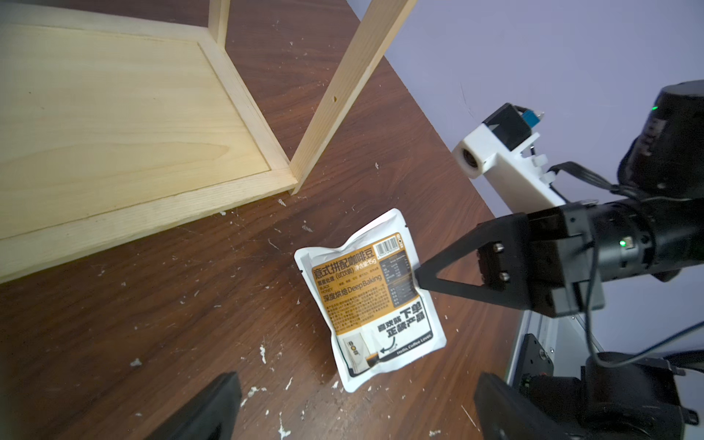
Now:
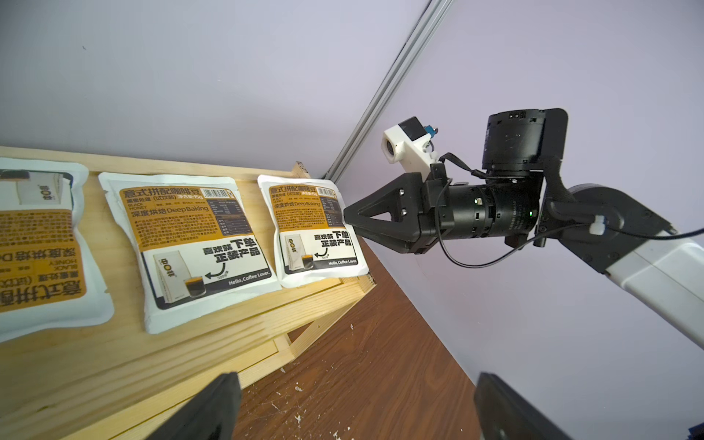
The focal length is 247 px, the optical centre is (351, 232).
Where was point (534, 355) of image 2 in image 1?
hidden
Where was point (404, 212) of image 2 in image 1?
moved
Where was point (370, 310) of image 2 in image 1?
[401, 151]
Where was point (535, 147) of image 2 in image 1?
moved
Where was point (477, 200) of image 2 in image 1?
moved
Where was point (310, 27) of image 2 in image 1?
out of view
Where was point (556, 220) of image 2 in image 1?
moved
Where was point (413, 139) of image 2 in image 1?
moved
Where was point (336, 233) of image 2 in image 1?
moved
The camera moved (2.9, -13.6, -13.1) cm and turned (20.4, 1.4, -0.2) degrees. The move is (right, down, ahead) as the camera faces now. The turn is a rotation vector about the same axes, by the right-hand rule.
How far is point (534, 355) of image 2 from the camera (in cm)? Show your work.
Match in image 1: hidden, so can't triangulate
Estimated depth ≈ 54.0 cm
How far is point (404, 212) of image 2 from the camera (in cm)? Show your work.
Match in image 1: it moved, so can't triangulate
Estimated depth ≈ 24.5 cm
